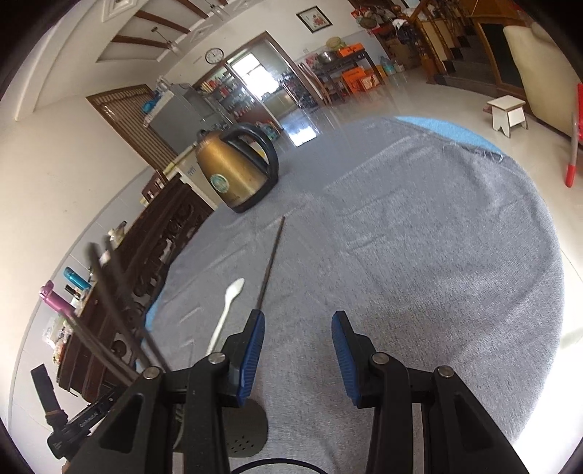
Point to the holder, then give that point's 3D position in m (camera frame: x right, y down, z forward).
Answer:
[244,434], at (-0.046, 0.162, 0.154)

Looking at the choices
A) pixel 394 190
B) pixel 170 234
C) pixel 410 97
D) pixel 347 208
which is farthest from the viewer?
pixel 410 97

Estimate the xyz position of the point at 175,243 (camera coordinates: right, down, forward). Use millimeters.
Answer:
(-462, -54, 774)

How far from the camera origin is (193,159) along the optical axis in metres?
1.786

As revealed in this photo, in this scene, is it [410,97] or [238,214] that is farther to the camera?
[410,97]

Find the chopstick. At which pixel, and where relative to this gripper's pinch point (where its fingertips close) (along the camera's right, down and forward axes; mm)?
[270, 263], offset (-39, -27, 219)

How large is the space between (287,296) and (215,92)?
480.8cm

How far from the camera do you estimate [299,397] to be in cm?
18.7

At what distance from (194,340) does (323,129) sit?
295.4 cm

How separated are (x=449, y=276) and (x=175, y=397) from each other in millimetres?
219

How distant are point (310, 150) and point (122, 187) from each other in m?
2.062

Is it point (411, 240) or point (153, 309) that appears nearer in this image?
point (411, 240)

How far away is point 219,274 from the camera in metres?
0.429

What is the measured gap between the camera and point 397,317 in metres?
0.183

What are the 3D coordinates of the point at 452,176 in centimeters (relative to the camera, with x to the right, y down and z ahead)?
(21.0, -10.8, 23.1)

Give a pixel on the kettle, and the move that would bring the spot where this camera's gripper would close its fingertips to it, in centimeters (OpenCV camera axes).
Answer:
(233, 171), offset (-14.8, -23.7, 35.6)

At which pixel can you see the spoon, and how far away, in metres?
(228, 309), 0.340 metres

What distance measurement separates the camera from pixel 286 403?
0.188 meters

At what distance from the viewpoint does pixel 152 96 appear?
2476 mm

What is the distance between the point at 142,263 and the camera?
60.2cm

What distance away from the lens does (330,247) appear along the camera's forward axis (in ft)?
0.955
